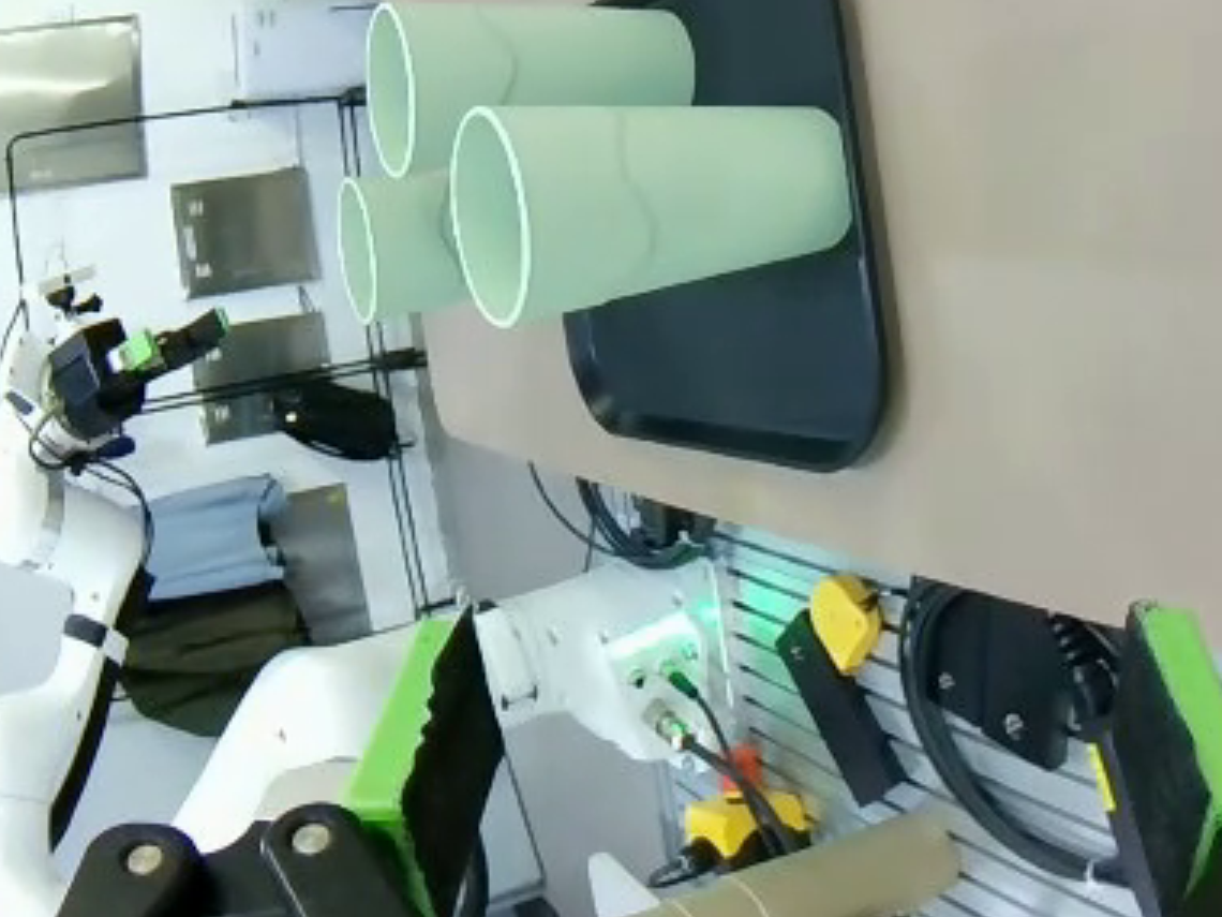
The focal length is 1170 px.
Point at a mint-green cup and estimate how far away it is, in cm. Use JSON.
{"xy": [586, 207], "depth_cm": 42.4}
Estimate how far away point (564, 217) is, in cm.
41.8
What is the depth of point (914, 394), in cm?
49.6
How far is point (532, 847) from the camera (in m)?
4.292
